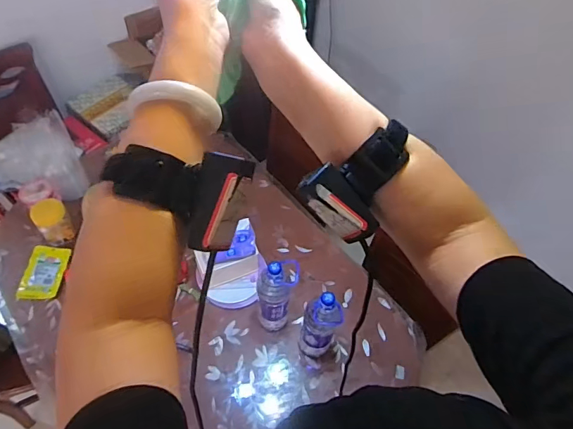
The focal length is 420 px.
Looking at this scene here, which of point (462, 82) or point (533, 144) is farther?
point (462, 82)

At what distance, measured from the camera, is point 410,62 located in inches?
74.01

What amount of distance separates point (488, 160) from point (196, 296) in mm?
1344

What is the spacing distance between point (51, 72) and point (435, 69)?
1.56 metres

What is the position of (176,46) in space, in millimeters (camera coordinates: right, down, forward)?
(-79, -120, 297)

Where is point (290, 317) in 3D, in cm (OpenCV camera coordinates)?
(1.1, 30.2, 122.0)

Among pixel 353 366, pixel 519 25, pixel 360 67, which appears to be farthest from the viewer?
pixel 360 67

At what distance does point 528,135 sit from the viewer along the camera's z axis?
62.54 inches

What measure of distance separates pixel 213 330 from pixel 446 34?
1.46 m

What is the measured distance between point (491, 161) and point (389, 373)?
1.08 meters

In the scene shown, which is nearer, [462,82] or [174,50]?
[174,50]

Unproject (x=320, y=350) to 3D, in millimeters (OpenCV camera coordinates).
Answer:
(94, 374, 1142)

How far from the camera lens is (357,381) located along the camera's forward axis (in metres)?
1.15

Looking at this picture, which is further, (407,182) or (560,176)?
(560,176)

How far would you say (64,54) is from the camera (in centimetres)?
155.6

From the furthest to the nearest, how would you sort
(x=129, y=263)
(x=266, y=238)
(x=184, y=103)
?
(x=266, y=238) → (x=184, y=103) → (x=129, y=263)

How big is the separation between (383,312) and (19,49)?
1528 millimetres

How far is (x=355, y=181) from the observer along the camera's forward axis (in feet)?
1.11

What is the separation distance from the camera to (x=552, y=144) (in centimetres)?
150.9

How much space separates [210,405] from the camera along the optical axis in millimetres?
1054

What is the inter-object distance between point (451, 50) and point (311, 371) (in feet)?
4.58

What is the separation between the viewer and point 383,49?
1.91m

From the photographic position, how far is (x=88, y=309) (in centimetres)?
25.5
